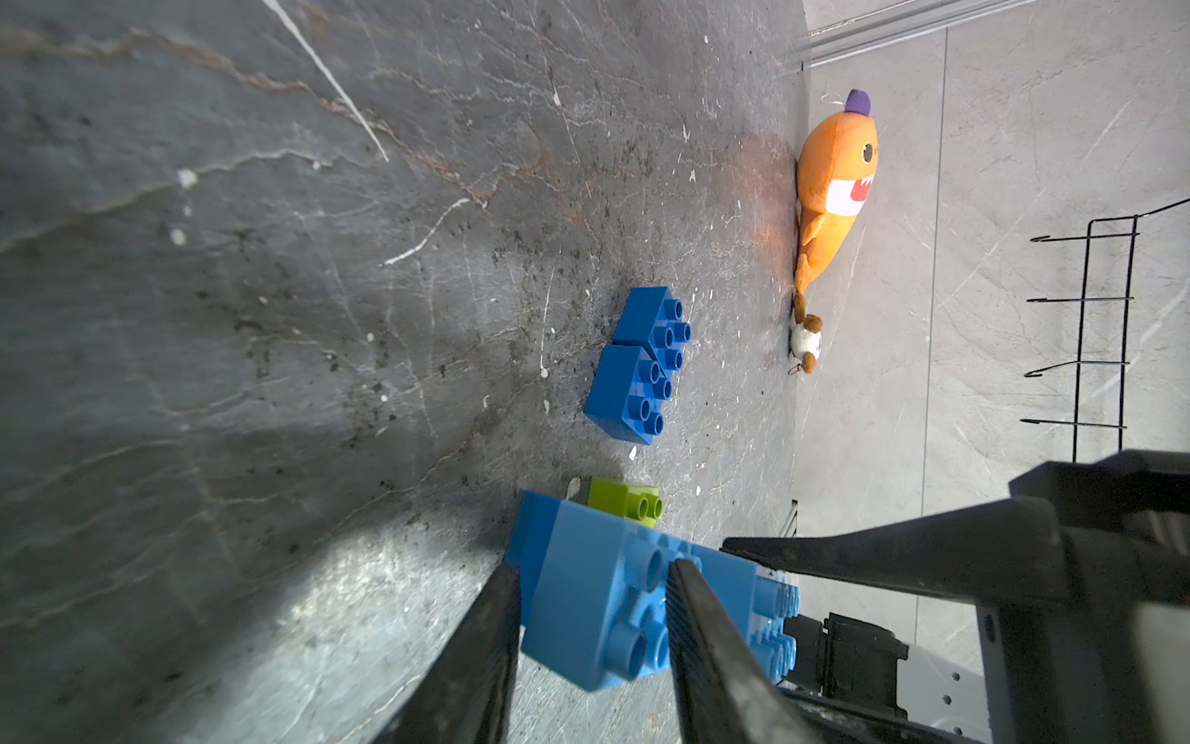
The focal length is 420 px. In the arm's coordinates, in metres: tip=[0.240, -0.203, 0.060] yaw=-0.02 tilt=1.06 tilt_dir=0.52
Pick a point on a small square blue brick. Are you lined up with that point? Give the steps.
Small square blue brick: pixel (651, 327)
Where the gripper would land if lowered straight down: (593, 591)
Error right in the image ≈ 0.089 m
Error up in the image ≈ 0.063 m
Image right, in the arm's axes = (cos(yaw), sin(yaw)) = (cos(-0.02), sin(-0.02)) = (1.000, -0.020)
Image up, in the arm's axes = (-sin(yaw), cos(yaw)) = (0.020, 1.000)
Move = error right × image right + error up × image up = 0.089 × (1.000, -0.020) + 0.063 × (0.020, 1.000) = (0.090, 0.061) m
Target = tip + move = (0.240, -0.203) + (0.090, 0.061) = (0.330, -0.142) m
Distance to move = √(0.090² + 0.061²) = 0.109 m
Lined up (within 0.02 m)? 0.109 ≥ 0.02, so no
